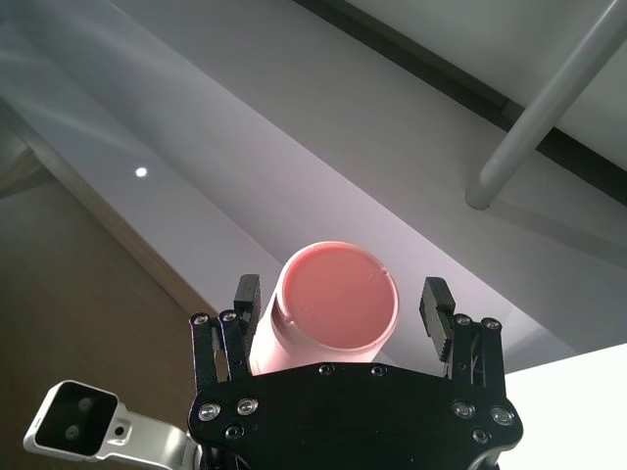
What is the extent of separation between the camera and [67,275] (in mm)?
1283

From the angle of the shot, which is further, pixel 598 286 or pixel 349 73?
pixel 349 73

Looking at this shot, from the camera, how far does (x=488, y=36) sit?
2.399 ft

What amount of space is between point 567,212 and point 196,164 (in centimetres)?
98.0

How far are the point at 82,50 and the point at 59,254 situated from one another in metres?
0.68

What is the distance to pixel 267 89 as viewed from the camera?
0.82 metres

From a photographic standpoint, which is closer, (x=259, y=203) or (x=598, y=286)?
(x=598, y=286)

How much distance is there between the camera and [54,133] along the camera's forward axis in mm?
1463

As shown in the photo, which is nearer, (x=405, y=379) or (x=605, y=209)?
(x=405, y=379)

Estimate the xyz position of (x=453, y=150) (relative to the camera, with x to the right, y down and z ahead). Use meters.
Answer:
(0.280, -0.181, 0.784)

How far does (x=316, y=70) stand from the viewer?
2.860ft

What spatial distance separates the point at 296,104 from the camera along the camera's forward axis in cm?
80.6

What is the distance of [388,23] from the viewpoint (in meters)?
0.88

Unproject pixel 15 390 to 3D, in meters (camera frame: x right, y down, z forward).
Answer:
(-0.878, 0.441, 1.117)

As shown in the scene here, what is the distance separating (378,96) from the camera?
849 millimetres

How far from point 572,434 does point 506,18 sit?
0.68 meters

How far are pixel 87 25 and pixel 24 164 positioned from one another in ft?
2.22
